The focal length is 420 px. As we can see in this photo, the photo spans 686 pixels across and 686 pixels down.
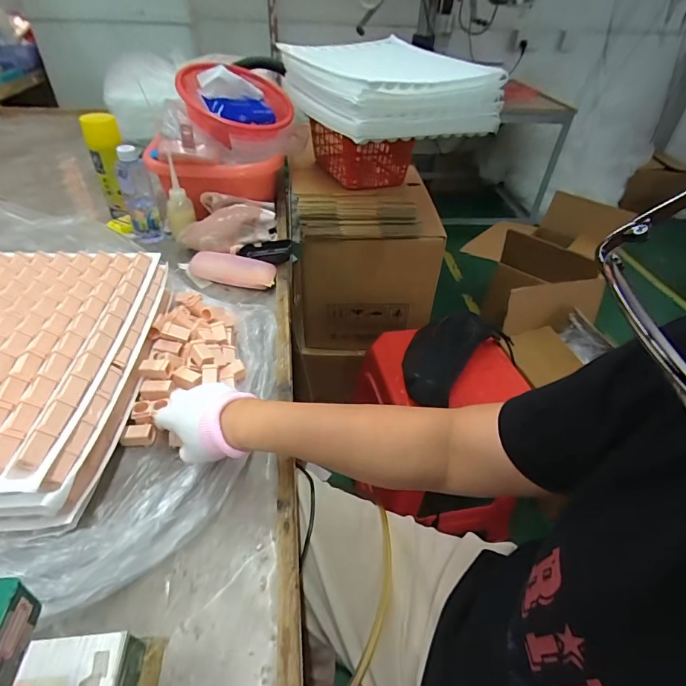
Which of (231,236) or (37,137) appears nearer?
(231,236)

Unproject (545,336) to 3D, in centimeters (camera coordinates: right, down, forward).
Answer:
(58.7, -1.8, 120.7)

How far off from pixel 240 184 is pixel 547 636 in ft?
2.760

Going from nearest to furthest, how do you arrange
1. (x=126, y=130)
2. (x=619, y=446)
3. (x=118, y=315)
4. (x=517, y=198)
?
(x=619, y=446)
(x=118, y=315)
(x=126, y=130)
(x=517, y=198)

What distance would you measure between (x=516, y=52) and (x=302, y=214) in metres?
1.734

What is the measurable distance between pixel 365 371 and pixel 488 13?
1743 mm

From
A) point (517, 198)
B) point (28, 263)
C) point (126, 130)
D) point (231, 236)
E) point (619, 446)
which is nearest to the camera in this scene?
point (619, 446)

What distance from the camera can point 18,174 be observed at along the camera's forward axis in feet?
4.237

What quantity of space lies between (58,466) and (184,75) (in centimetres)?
75.3

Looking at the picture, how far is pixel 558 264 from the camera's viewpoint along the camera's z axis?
1360mm

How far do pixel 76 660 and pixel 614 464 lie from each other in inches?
15.75

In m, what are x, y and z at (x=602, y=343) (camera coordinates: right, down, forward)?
(0.706, 0.001, 1.135)

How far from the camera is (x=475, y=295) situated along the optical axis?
1974 millimetres

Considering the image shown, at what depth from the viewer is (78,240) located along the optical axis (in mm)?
664

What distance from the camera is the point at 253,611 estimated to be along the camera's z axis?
0.379 metres

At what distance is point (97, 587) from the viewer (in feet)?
1.210

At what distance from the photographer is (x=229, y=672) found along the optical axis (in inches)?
13.53

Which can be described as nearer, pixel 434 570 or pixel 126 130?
pixel 434 570

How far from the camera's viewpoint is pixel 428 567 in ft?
1.572

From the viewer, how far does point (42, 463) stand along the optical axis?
0.378 m

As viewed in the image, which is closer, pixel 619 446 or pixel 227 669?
pixel 619 446

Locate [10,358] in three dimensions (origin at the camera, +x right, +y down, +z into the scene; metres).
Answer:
(-0.368, 0.018, 0.461)

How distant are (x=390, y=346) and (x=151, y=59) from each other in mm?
1111
